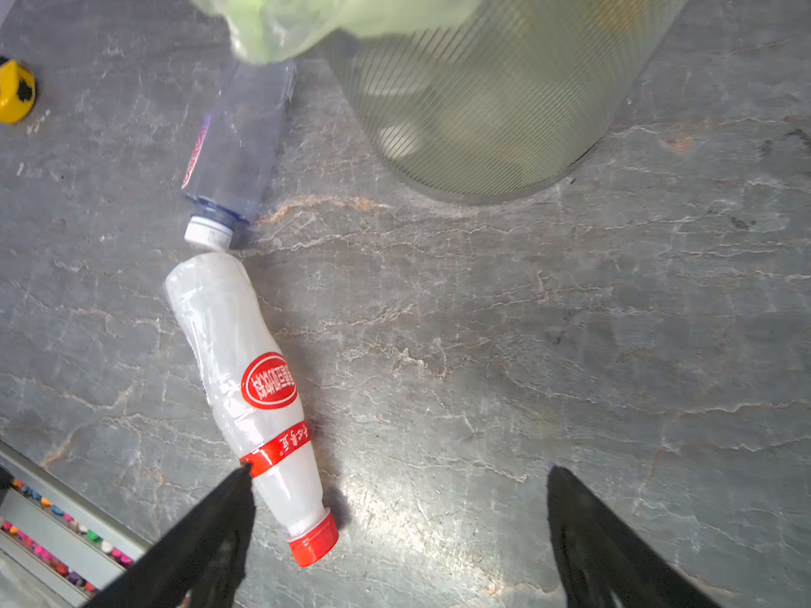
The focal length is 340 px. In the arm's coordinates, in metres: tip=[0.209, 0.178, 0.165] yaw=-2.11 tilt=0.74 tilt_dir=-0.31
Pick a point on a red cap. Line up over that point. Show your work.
Red cap: pixel (315, 541)
Where the gripper would land: (439, 425)
Error right in the image ≈ -0.079 m
Error up in the image ≈ -0.065 m
Image right, in the arm's axes = (cos(yaw), sin(yaw)) = (cos(-2.11), sin(-2.11)) = (-0.513, -0.858)
Image up, in the arm's axes = (-sin(yaw), cos(yaw)) = (0.858, -0.513)
Move = error right × image right + error up × image up = -0.079 × (-0.513, -0.858) + (-0.065) × (0.858, -0.513) = (-0.015, 0.101) m
New position = tip + move = (0.209, 0.178) + (-0.015, 0.101) = (0.194, 0.279) m
Distance to move = √((-0.015)² + 0.101²) = 0.102 m
Lined up already (within 0.02 m)? 0.102 ≥ 0.02, so no
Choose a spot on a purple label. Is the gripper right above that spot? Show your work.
Purple label: pixel (196, 154)
Where the gripper would land: (439, 425)
Error right in the image ≈ -0.181 m
Error up in the image ≈ 0.191 m
Image right, in the arm's axes = (cos(yaw), sin(yaw)) = (cos(-2.11), sin(-2.11)) = (-0.513, -0.858)
Image up, in the arm's axes = (-sin(yaw), cos(yaw)) = (0.858, -0.513)
Move = error right × image right + error up × image up = -0.181 × (-0.513, -0.858) + 0.191 × (0.858, -0.513) = (0.257, 0.057) m
New position = tip + move = (0.209, 0.178) + (0.257, 0.057) = (0.466, 0.235) m
Distance to move = √(0.257² + 0.057²) = 0.263 m
Lined up (within 0.02 m)? 0.263 ≥ 0.02, so no
